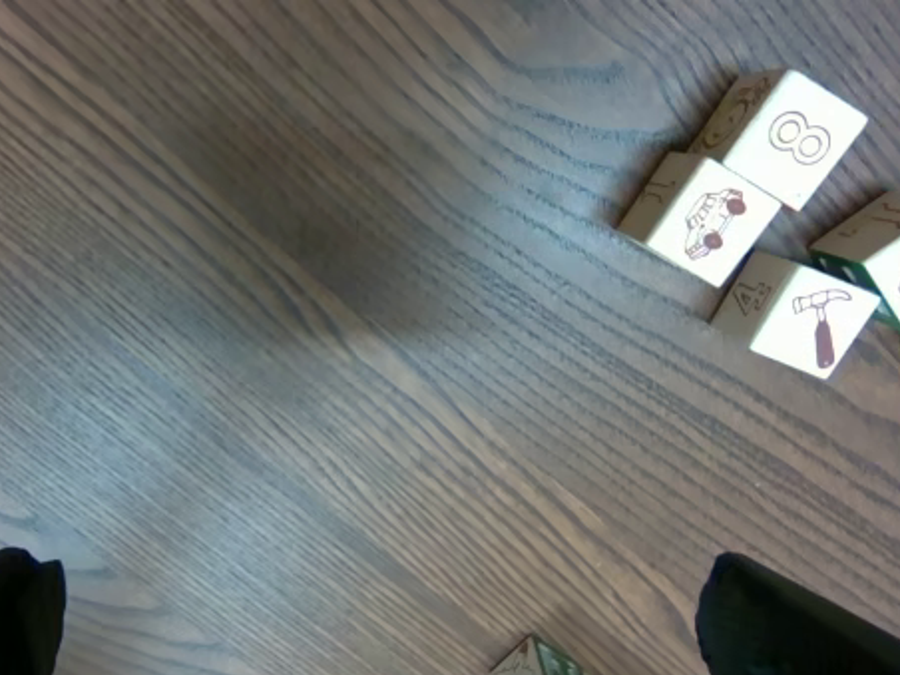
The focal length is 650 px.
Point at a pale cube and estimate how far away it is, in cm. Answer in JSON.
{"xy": [783, 128], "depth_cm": 18.8}
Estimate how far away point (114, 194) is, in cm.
23.1
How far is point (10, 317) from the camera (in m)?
0.248
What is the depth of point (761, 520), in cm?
26.8
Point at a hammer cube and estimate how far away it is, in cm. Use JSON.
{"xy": [797, 311], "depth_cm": 20.7}
